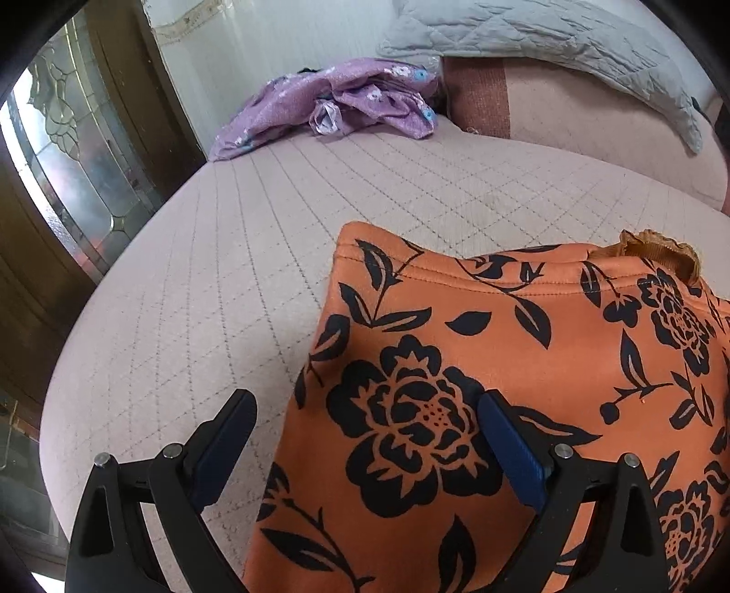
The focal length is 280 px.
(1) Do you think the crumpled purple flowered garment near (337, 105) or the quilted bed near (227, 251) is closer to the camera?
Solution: quilted bed
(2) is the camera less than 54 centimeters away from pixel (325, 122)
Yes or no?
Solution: Yes.
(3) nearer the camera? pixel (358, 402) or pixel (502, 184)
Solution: pixel (358, 402)
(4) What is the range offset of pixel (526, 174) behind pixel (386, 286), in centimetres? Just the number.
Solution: 12.2
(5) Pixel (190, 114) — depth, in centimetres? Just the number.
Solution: 60.0
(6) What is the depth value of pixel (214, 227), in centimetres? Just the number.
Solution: 28.0
